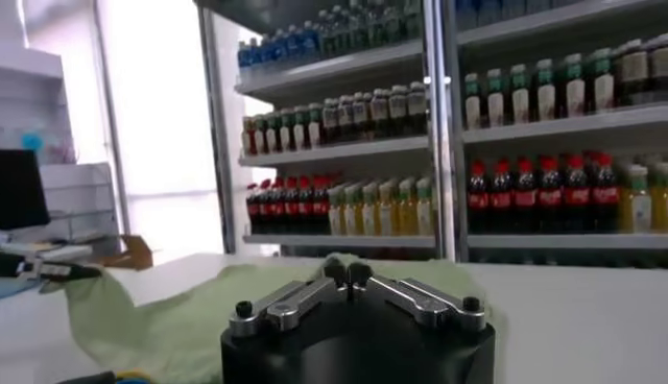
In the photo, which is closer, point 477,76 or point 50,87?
point 477,76

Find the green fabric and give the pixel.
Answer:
(157, 312)

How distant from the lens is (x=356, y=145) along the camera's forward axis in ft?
4.43

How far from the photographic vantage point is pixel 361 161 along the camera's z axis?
166.3cm

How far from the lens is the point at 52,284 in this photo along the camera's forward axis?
0.41m

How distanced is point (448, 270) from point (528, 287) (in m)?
0.14

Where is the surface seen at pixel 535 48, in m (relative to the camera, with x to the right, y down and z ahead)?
(0.753, -0.560, 1.303)

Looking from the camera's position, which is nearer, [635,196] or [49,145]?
[635,196]

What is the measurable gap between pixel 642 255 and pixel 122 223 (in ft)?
11.41

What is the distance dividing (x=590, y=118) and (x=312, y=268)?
0.91 m

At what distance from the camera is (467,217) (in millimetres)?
1178

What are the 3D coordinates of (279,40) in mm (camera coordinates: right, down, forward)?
(-257, -685, 1516)

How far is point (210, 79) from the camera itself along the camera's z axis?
1526 mm

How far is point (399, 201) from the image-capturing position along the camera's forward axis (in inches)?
51.81

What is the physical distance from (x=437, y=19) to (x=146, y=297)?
1090 millimetres

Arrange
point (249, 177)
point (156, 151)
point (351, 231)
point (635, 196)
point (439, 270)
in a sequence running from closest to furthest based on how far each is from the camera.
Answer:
point (439, 270) → point (635, 196) → point (351, 231) → point (249, 177) → point (156, 151)

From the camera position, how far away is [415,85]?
126.7cm

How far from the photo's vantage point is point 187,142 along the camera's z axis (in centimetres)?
262.6
